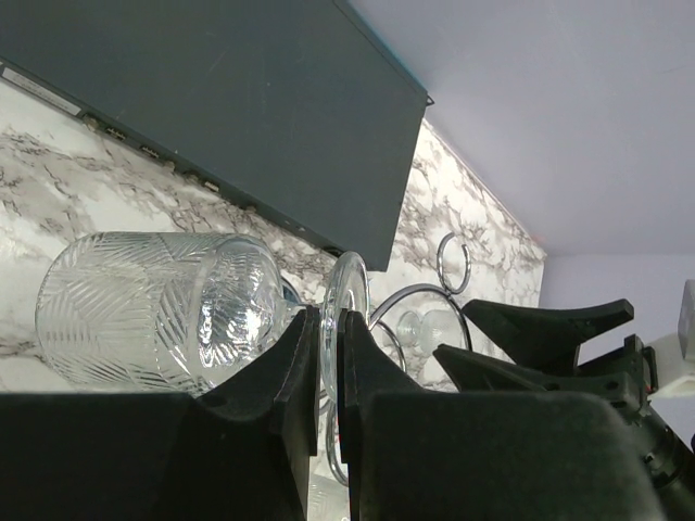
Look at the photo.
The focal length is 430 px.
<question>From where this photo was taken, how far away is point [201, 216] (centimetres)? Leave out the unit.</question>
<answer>43.0</answer>
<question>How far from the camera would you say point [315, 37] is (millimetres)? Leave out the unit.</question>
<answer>481</answer>
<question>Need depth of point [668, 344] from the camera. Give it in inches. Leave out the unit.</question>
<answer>11.0</answer>
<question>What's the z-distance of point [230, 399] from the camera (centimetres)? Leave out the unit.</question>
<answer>7.3</answer>
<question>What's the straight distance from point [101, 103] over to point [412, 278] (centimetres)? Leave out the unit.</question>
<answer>47.8</answer>
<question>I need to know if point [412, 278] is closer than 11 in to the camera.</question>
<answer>no</answer>
